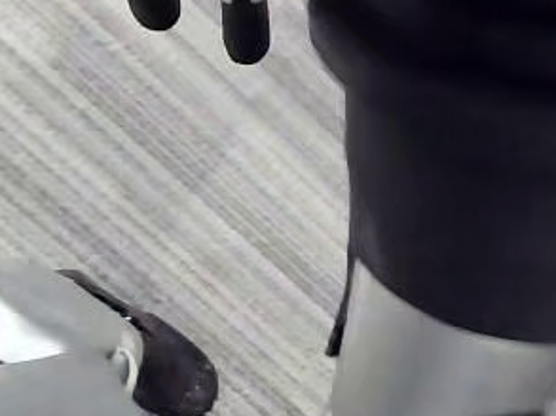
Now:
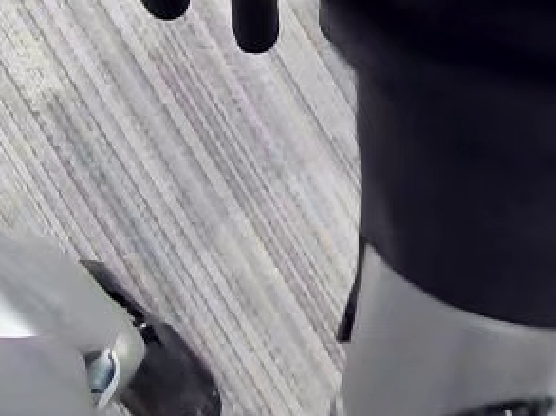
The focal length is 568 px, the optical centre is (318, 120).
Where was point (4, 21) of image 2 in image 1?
out of view
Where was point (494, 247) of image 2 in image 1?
on the gripper
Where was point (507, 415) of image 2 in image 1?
on the gripper
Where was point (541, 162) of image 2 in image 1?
on the gripper
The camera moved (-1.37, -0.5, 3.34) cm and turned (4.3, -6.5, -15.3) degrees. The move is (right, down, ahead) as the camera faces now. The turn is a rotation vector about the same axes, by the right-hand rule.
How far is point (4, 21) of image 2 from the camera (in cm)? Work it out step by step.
Match in image 1: out of view, so can't triangulate
Depth by eye ≈ 51.4 cm
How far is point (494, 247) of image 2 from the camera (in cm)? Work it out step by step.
Match in image 1: it moves with the camera, so can't triangulate
Depth by eye ≈ 5.3 cm
